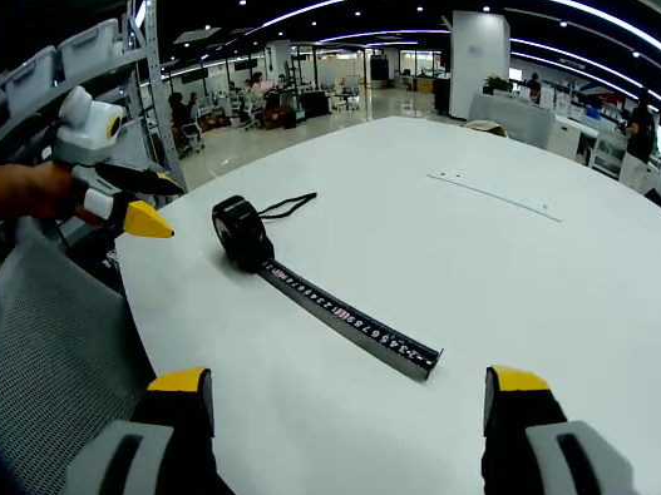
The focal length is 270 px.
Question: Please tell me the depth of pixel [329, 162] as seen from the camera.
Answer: ~62.3 cm

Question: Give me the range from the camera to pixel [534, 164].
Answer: ~56.8 cm

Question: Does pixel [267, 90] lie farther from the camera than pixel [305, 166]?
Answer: yep

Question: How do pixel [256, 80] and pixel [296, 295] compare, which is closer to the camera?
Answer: pixel [296, 295]

